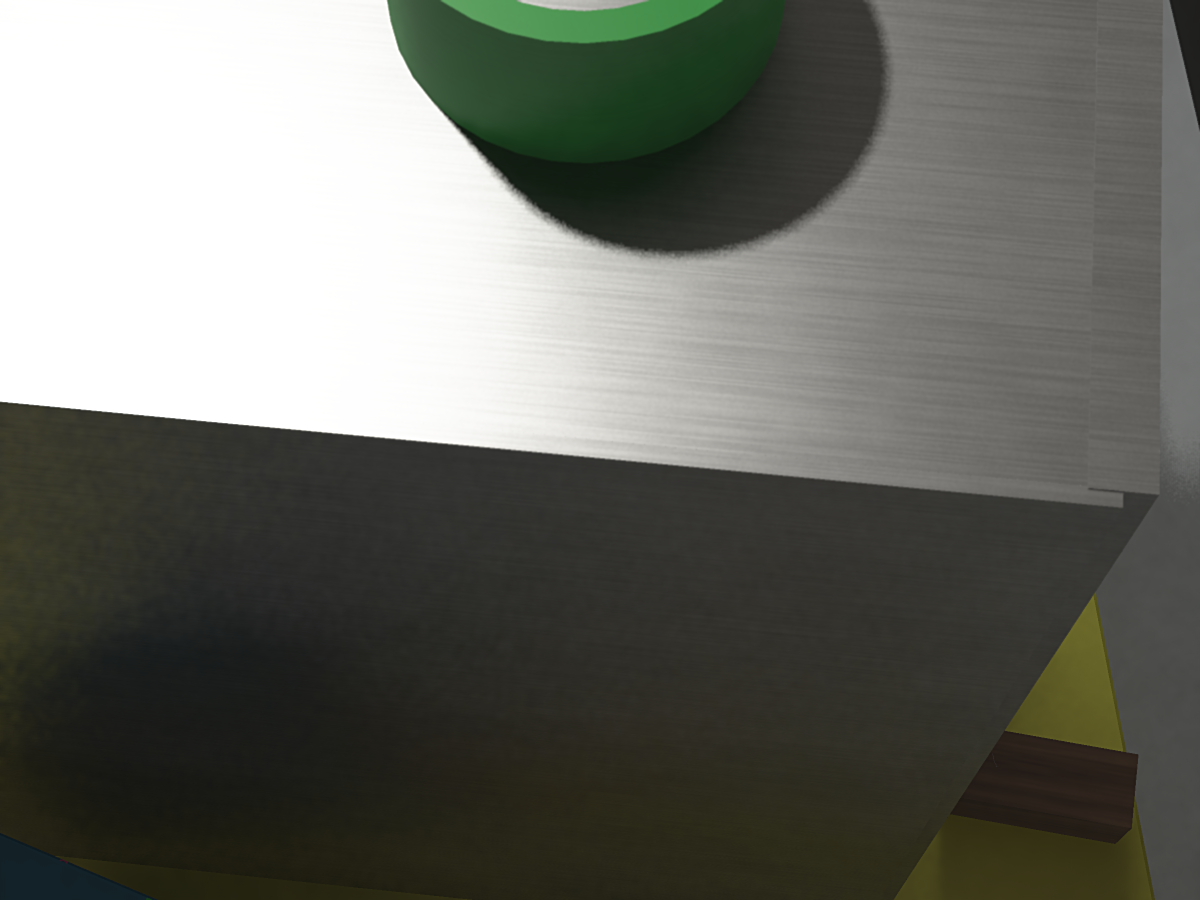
> Is it the case that the block near (1054, 788) lies farther from the camera than the spot at pixel (660, 331)? Return a boolean.
true
> Not the pixel distance, the real one: how far is the spot at pixel (622, 13) from the block near (1054, 788)? Give it in metres.
0.588 metres
> What's the straight distance from the spot at pixel (59, 794) over to the spot at pixel (823, 292)? Give it in metres.
0.482 metres
> Depth reading at the spot at pixel (823, 292)? Give it in metres.
0.461 metres
> what depth is the spot at pixel (984, 122) at
Give it in metres.
0.477 metres
> distance from camera to the spot at pixel (59, 794)? Give it in metres.
0.830 metres
> camera to the spot at pixel (622, 13) distance pls
Give it in metres.
0.431 metres
> Please tell me the depth of the spot at pixel (1098, 810) as seen from the camera. Give it in metres.
0.929 metres
